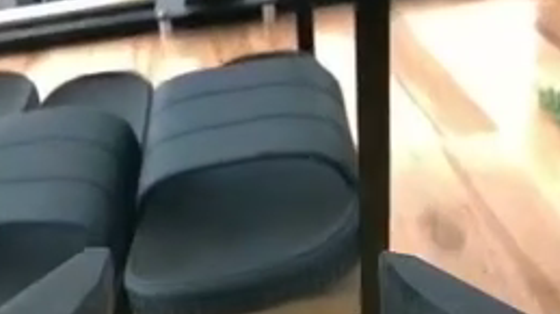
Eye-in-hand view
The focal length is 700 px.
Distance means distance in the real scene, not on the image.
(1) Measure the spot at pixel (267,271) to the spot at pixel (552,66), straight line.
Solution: Around 39.9cm
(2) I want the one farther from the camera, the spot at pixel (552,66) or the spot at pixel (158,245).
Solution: The spot at pixel (552,66)
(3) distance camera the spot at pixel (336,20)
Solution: Around 71.4cm
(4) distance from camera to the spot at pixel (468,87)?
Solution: Around 54.8cm
